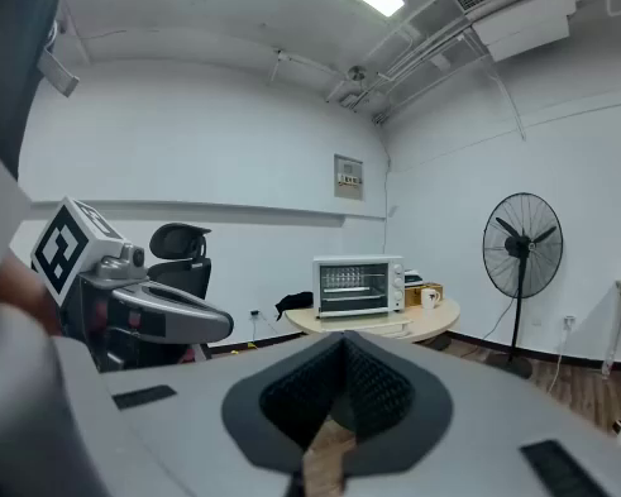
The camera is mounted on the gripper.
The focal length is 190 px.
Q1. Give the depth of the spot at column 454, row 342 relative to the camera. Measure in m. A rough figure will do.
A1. 1.59 m

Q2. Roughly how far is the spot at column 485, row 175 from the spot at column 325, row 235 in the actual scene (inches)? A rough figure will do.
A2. 74 in

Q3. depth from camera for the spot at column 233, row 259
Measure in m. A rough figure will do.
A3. 1.90 m

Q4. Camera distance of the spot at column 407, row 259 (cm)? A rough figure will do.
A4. 226 cm

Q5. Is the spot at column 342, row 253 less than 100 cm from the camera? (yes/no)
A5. no

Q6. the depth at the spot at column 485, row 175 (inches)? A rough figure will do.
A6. 52 in

